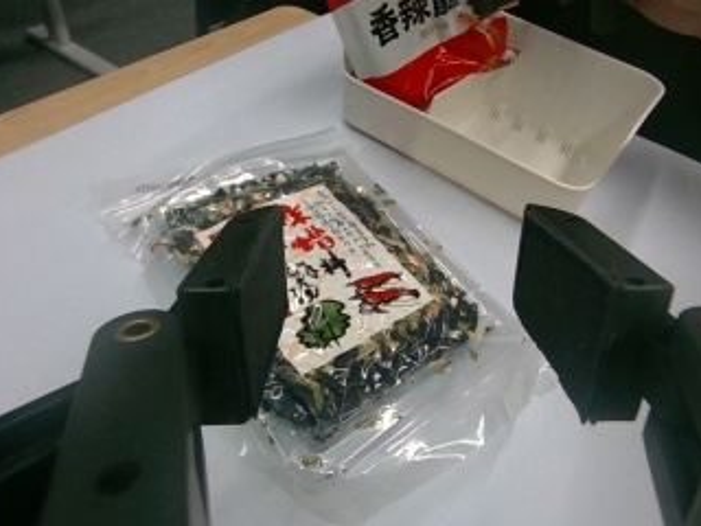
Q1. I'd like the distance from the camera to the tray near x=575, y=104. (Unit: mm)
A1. It's roughly 416mm from the lens.

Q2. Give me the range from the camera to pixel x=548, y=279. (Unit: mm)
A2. I'd say 92mm.

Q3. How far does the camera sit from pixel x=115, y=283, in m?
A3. About 0.284m from the camera.

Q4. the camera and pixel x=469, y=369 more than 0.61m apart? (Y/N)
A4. N.

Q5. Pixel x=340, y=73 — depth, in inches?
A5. Around 19.2in.

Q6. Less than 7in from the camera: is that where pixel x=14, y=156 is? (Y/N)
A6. N.

